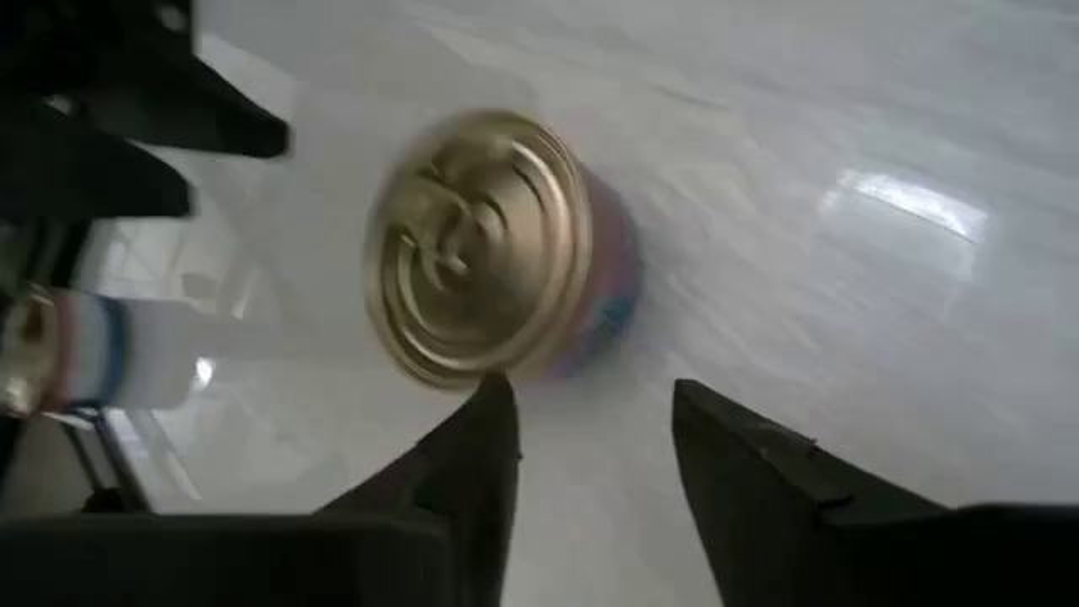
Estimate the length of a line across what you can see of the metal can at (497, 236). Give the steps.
True size ~ 8.5 cm
Opposite edges: (482, 112), (514, 375)
Size in the image = sqrt((514 - 482)**2 + (375 - 112)**2) = 265 px
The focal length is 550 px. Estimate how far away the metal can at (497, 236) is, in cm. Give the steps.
Depth = focal length * true size / size in the image = 550 * 8.5 / 265 = 17.6 cm
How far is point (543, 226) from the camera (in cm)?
16.0
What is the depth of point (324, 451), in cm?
26.7
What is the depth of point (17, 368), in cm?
35.9
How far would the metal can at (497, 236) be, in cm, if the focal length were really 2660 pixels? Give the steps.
Depth = focal length * true size / size in the image = 2660 * 8.5 / 265 = 85.3 cm
